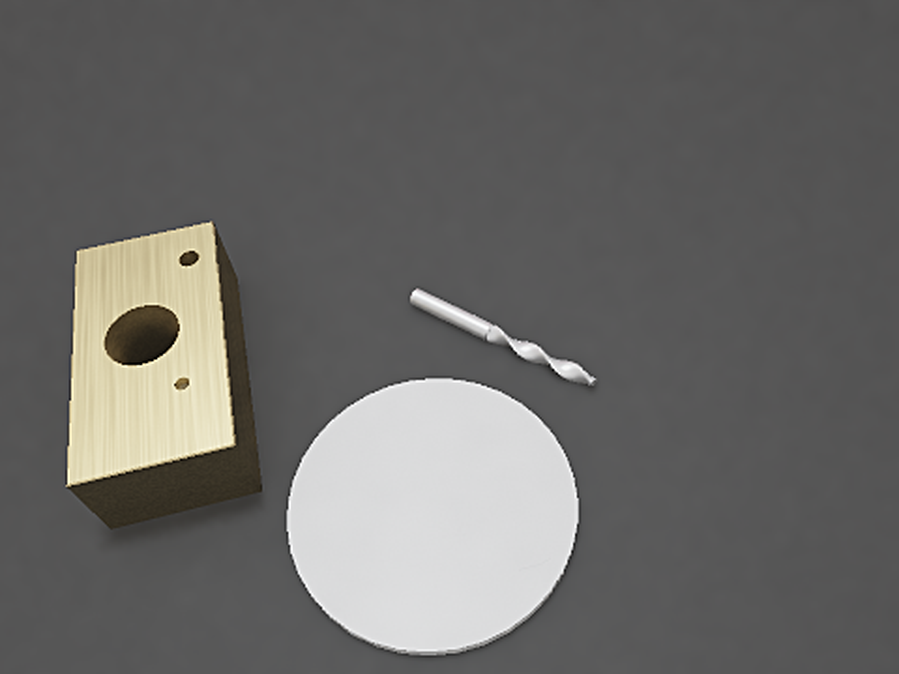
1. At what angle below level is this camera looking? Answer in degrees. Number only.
54
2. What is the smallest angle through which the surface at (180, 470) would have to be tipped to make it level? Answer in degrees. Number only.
90
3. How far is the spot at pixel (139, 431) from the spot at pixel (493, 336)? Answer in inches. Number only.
5
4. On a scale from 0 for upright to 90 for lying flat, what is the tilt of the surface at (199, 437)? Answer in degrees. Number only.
90
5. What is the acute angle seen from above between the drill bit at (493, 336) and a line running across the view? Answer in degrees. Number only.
33
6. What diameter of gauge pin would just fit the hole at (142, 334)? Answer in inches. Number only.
1
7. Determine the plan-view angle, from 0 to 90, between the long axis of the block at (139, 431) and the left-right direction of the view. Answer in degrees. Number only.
76
